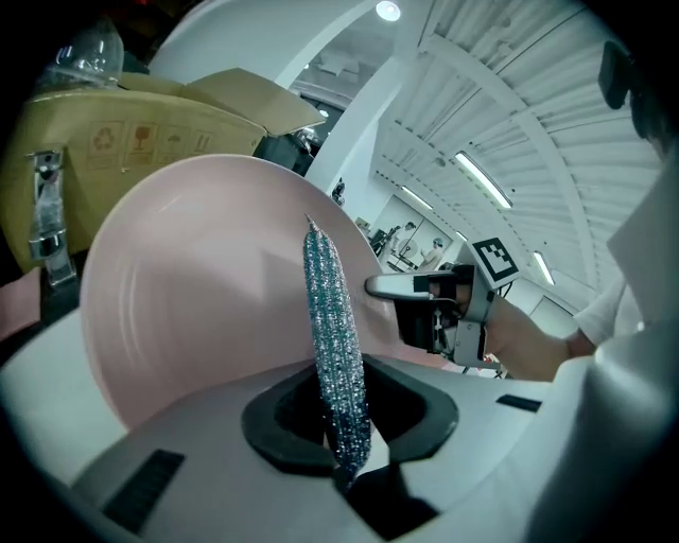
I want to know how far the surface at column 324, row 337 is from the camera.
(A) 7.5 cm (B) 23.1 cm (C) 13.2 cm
A
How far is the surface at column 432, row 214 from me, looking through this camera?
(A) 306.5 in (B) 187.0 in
B
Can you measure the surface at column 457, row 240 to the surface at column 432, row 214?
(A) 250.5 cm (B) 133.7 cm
B
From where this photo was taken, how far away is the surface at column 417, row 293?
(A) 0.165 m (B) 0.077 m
A
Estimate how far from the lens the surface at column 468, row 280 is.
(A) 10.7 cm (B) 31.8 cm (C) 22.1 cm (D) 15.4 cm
D
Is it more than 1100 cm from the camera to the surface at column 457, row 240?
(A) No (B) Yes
A
